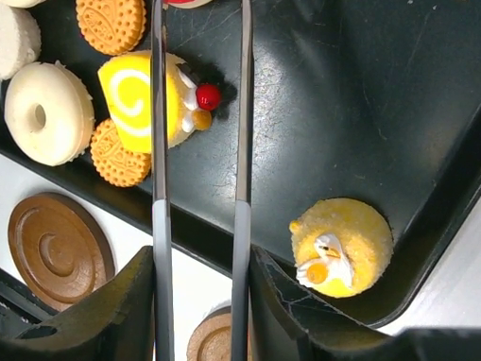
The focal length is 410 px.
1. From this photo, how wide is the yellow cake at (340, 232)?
5.2 centimetres
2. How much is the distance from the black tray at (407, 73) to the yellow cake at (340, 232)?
8.5 centimetres
